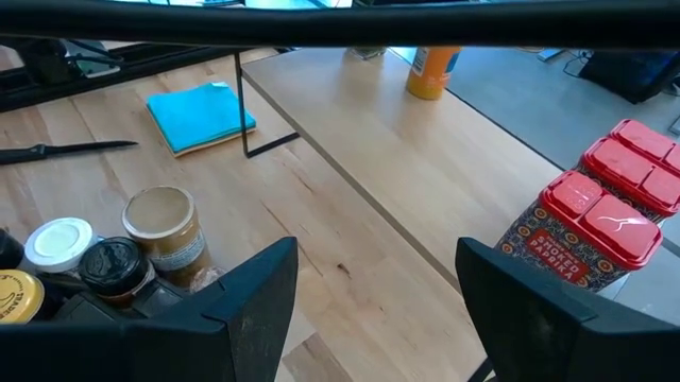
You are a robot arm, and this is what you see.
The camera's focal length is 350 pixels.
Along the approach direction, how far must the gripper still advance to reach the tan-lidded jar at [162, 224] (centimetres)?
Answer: 17.1 cm
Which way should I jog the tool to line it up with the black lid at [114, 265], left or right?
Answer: left
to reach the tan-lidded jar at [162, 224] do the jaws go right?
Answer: no
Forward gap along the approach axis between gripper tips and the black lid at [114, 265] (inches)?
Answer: 5.4 in
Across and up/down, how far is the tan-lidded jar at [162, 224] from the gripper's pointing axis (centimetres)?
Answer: 17.0 cm left, then 7.4 cm down
